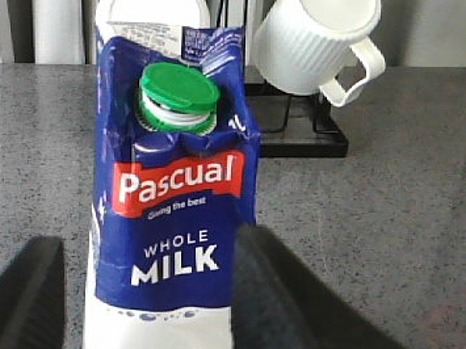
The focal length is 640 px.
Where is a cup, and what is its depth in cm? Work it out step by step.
Pixel: (326, 12)
Edge pixels: (276, 2), (383, 68)
Size in the image = sqrt((383 - 276)^2 + (68 - 2)^2) = 126 px
Real size: about 9.7 cm
Depth = focal length * real size / size in the image = 640 * 9.7 / 126 = 49.3 cm
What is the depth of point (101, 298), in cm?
24.9
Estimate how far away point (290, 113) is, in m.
0.64
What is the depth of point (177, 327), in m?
0.25
